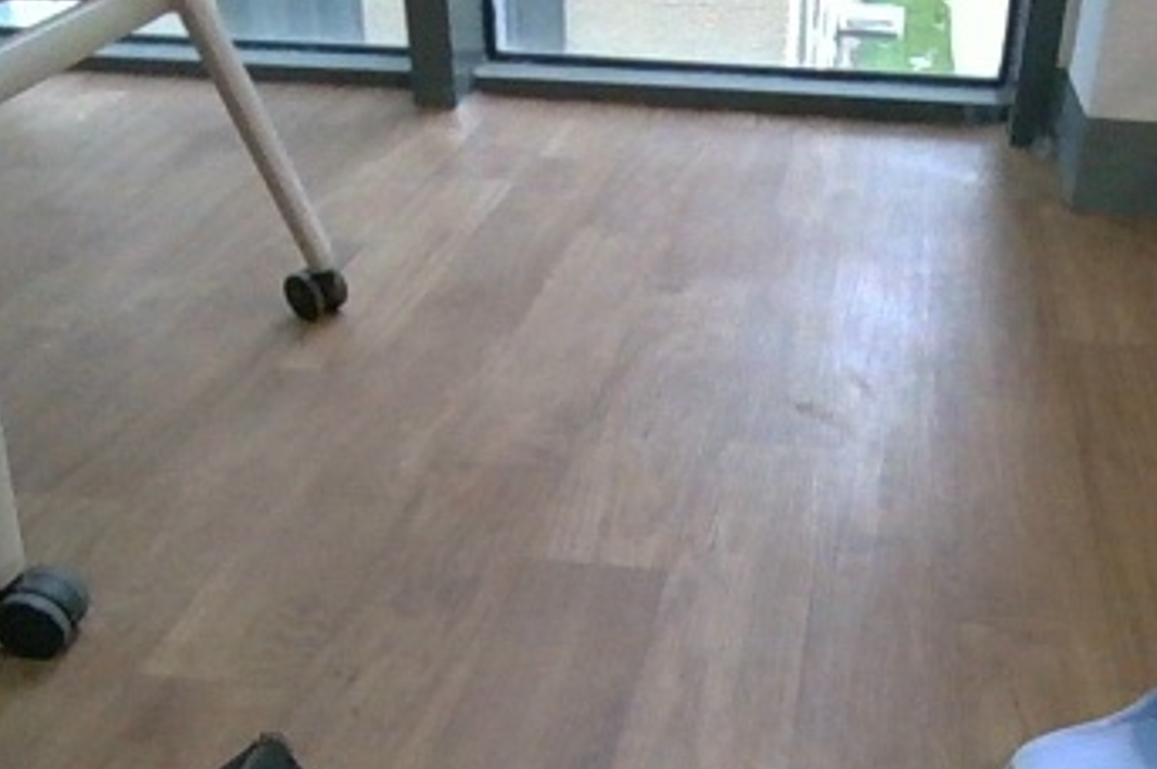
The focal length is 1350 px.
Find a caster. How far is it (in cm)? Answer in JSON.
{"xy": [38, 612], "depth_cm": 90.9}
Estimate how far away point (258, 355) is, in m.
1.32
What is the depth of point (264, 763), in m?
0.09
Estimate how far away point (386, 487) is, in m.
1.11
